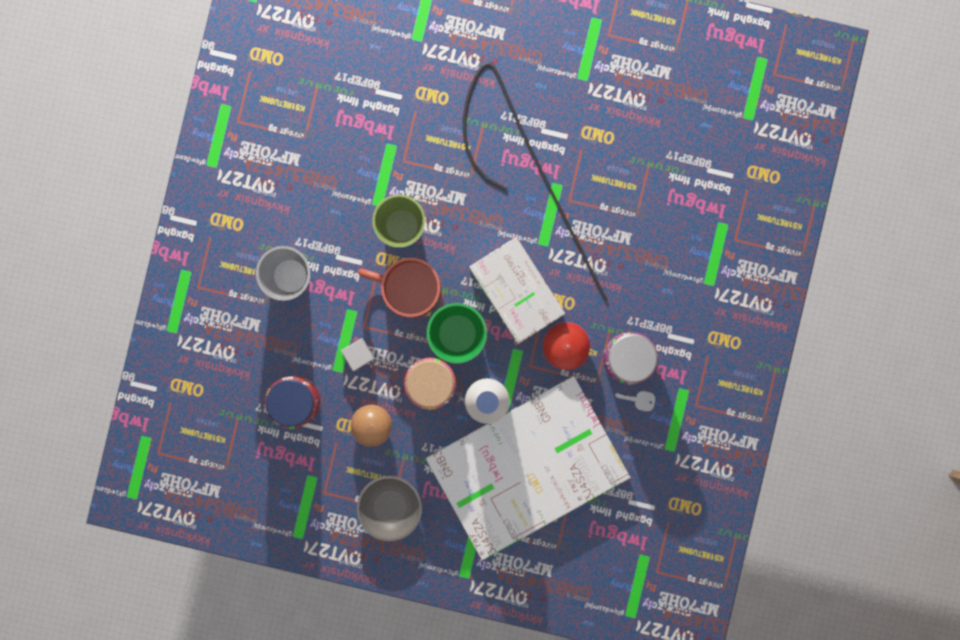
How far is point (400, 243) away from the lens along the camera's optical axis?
2.812 meters

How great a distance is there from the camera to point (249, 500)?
9.442 feet

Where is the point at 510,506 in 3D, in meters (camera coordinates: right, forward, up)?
(0.042, 2.850, -0.255)

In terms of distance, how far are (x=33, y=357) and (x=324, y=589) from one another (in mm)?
683

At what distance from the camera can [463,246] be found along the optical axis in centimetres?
288.3

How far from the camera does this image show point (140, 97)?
3.837 m

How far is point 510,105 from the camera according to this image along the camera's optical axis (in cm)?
288.1

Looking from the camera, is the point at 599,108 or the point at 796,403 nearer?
the point at 599,108

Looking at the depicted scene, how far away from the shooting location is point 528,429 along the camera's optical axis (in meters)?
2.851

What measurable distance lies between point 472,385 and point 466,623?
1158 millimetres

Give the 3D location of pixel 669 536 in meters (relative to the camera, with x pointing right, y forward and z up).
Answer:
(0.261, 2.877, -0.299)

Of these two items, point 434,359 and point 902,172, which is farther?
point 902,172

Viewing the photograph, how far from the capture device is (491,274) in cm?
281.3

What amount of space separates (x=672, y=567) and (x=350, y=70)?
2.684ft

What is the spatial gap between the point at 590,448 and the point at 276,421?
0.430 m

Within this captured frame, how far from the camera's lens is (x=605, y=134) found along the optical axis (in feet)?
9.467
